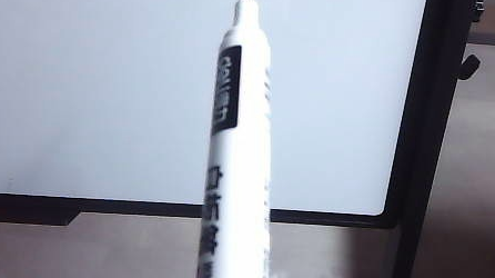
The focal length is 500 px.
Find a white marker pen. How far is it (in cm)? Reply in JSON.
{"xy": [234, 244], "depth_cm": 9.7}
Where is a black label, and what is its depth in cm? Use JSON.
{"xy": [224, 113], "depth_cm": 11.8}
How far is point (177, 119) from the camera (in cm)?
47.4
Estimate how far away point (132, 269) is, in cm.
130.2
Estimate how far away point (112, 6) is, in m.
0.426
